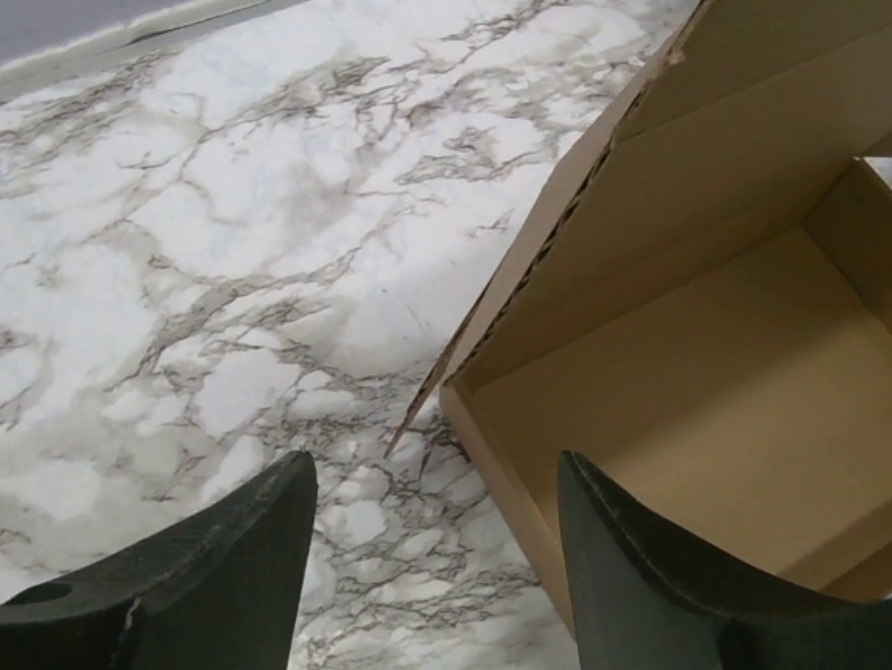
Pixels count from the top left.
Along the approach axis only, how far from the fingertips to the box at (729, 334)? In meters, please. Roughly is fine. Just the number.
0.19
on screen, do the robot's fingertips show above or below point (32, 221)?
below
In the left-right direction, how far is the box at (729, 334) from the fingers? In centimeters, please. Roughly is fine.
right by 16
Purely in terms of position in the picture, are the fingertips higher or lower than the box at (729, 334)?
lower
